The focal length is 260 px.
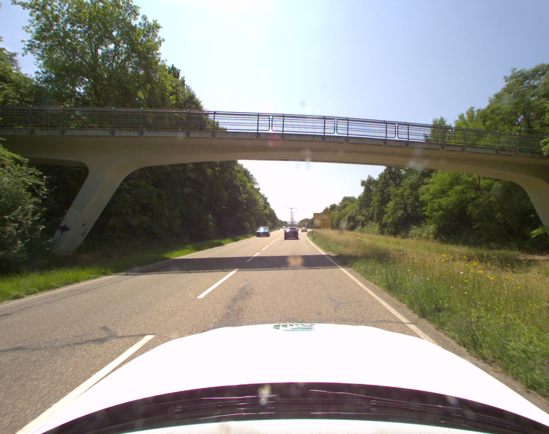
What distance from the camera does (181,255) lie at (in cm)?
1475

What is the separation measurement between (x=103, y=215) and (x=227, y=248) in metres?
8.05

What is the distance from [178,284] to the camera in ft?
23.2

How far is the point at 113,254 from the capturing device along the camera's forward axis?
15.4 meters

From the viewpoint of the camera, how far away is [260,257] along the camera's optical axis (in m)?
13.0

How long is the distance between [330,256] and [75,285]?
32.8 feet

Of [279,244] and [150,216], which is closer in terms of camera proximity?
[150,216]

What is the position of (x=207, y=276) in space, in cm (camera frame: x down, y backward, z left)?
(181, -797, 202)

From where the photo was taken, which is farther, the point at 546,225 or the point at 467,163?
the point at 546,225

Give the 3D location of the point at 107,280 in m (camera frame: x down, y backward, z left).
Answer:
(1.89, -7.99, 4.98)

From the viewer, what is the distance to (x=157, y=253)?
1591 centimetres

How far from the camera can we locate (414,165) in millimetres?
15856

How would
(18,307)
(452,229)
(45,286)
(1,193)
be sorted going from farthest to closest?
1. (452,229)
2. (1,193)
3. (45,286)
4. (18,307)

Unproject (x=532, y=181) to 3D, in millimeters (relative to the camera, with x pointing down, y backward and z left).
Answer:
(-2228, -15631, -16627)

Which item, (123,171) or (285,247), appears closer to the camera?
(123,171)

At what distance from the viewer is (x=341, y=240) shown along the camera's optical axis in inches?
894

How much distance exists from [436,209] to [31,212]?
104 feet

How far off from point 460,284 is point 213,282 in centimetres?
622

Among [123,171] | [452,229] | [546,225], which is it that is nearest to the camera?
[123,171]

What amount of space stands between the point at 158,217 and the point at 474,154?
71.4 feet

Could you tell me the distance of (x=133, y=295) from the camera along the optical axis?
19.5 ft

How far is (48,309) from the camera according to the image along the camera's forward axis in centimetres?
515

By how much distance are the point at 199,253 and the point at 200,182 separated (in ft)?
57.8
